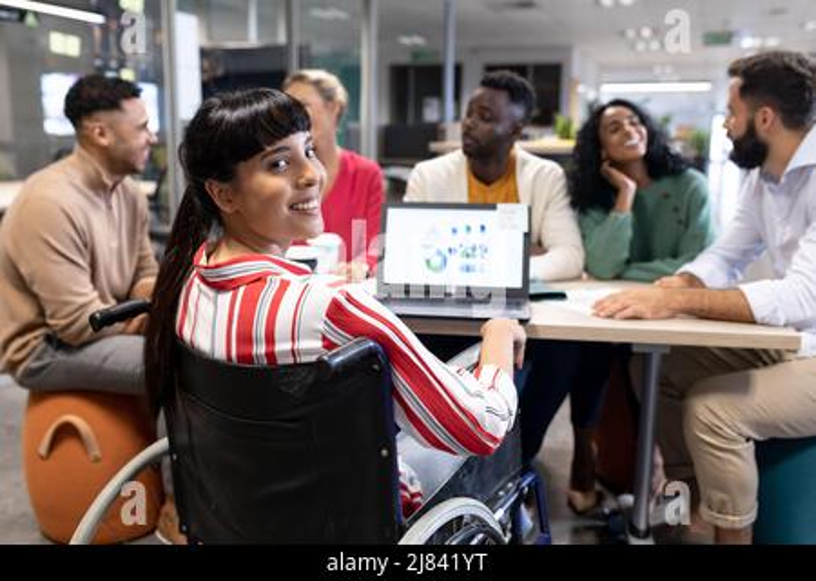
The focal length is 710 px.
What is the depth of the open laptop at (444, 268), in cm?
160.0
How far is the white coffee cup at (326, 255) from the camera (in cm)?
180.2
